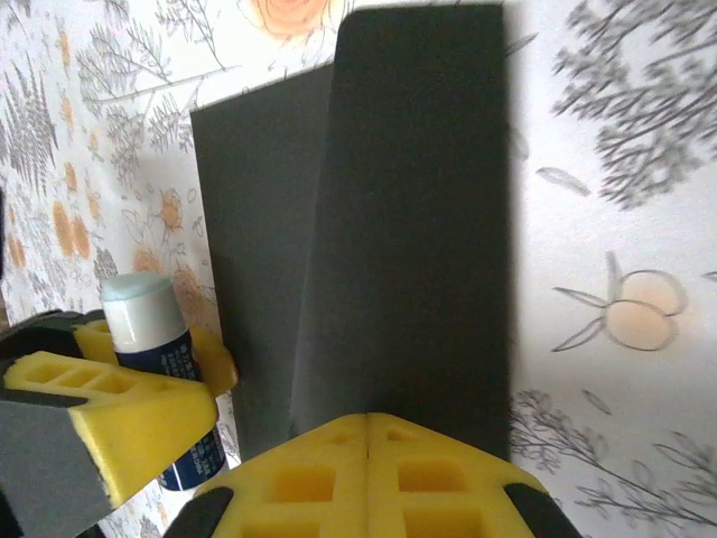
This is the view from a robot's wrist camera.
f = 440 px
**Which is closer: point 688,316, point 212,144?**
Point 688,316.

**Estimate how far from the lens point 379,146 is. In centimeters, please. A rough figure will do.**
Approx. 11 centimeters.

**Out of point 445,16 and point 285,304, which is closer in?**
Point 445,16.

**How long would a straight line from point 565,108 to point 398,34 be (centimeters)? A rough figure will do.**
Approx. 4 centimeters.

